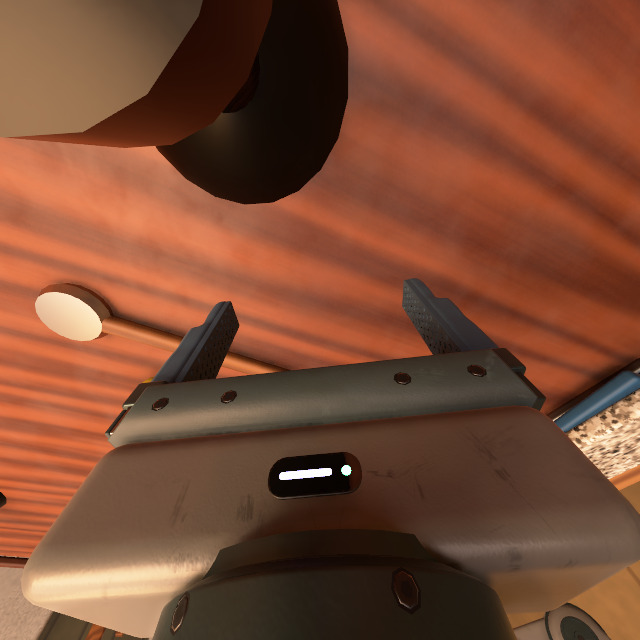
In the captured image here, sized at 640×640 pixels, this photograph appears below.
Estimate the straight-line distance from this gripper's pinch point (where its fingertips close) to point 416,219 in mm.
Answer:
113

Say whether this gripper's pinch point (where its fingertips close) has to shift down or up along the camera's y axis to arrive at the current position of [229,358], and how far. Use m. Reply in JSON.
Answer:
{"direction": "down", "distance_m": 0.051}

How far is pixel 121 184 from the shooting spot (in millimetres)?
180

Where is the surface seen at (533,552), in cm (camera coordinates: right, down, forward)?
(3.4, 3.7, 3.9)

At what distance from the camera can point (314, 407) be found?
2.57 inches

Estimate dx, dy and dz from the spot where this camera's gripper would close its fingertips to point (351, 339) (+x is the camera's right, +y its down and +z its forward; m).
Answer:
(0.035, 0.032, 0.100)

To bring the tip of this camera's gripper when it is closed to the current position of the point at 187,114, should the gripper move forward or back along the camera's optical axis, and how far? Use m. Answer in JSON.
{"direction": "back", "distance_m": 0.113}

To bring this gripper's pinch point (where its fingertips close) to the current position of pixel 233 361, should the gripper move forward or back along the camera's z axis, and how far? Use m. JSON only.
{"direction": "forward", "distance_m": 0.093}

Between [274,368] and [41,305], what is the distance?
211 mm

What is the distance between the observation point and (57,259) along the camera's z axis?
0.208m

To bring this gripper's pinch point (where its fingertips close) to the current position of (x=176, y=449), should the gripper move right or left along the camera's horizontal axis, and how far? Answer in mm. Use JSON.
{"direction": "left", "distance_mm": 33}

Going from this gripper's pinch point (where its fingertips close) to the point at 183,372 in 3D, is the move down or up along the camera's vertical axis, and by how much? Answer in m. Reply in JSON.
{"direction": "down", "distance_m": 0.033}

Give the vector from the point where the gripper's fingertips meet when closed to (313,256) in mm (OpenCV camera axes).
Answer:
(-4, -44, 50)

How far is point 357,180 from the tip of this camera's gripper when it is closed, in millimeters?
100

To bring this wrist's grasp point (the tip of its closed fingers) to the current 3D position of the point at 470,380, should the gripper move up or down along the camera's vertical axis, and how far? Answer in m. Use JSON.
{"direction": "down", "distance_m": 0.027}

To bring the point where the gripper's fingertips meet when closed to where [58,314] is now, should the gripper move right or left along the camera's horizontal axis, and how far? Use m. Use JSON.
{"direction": "left", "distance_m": 0.232}

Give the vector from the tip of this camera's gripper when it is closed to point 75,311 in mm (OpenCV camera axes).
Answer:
(-215, 3, 55)

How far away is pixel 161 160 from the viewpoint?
17.4cm
